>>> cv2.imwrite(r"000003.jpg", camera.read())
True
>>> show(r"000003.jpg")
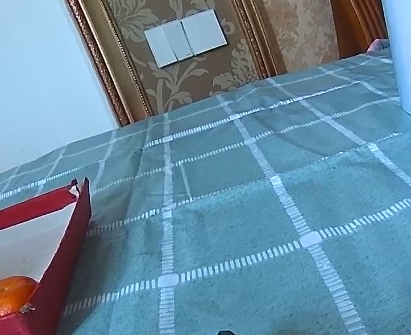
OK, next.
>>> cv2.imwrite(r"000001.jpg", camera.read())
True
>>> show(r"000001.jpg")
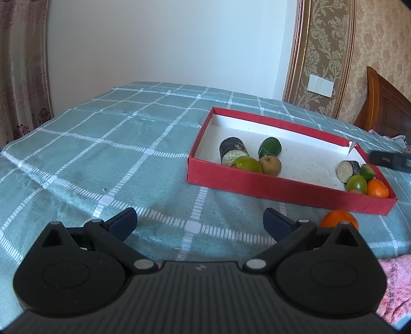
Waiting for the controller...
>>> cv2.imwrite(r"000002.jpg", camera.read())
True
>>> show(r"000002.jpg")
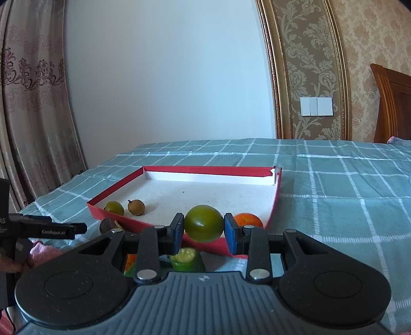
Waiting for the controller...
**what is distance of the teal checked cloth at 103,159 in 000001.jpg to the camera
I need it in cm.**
The depth is 23.2 centimetres.

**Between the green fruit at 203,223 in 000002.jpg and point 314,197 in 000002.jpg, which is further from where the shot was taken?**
Point 314,197 in 000002.jpg, it's more distant.

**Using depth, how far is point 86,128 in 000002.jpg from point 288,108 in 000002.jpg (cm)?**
Best guess: 118.9 centimetres.

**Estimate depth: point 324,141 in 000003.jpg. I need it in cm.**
38.7 centimetres.

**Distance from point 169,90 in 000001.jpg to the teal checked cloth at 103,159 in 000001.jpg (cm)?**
About 37.1 centimetres.

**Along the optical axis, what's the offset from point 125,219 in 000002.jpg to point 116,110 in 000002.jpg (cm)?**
Point 116,110 in 000002.jpg is 74.7 centimetres farther back.

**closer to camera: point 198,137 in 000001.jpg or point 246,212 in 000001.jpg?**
I'd say point 246,212 in 000001.jpg.

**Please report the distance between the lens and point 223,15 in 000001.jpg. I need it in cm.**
Maybe 66.8 centimetres.

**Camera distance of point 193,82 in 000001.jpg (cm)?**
83.5 centimetres.

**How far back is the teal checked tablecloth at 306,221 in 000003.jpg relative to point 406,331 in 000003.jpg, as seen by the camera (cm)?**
By about 10.8 centimetres.

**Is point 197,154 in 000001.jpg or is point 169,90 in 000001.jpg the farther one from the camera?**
That's point 169,90 in 000001.jpg.

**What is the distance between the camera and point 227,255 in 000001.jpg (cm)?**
Approximately 14.1 centimetres.

